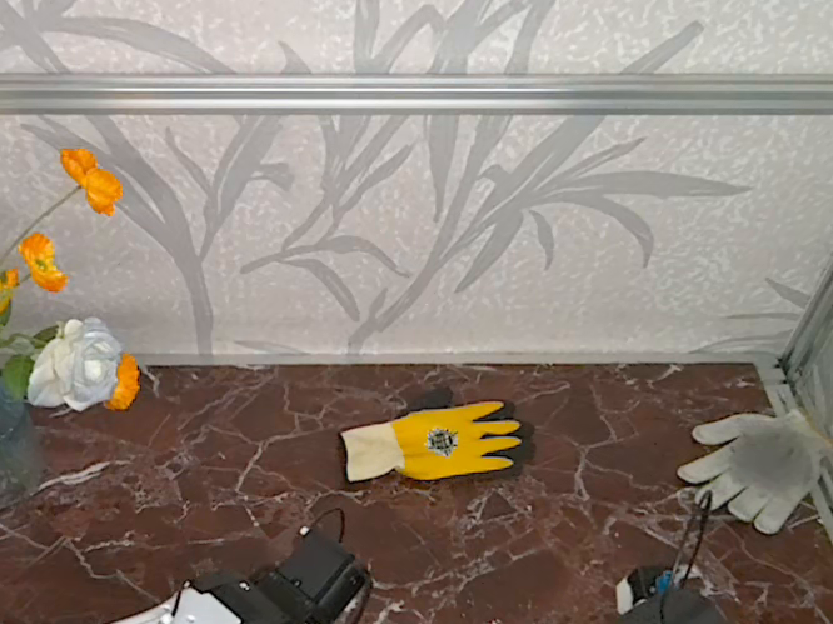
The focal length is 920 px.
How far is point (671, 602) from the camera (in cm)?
62.8
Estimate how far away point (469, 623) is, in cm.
99.0
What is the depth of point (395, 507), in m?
1.091
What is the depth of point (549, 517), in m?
1.077
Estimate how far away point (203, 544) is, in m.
1.054
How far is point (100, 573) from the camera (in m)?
1.028
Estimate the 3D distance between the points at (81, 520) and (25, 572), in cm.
8.6
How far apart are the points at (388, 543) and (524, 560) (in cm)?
15.5
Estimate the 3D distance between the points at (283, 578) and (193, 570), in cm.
34.1
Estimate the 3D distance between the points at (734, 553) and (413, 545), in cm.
36.6
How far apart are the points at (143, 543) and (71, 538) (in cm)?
8.3
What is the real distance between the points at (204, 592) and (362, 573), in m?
0.150
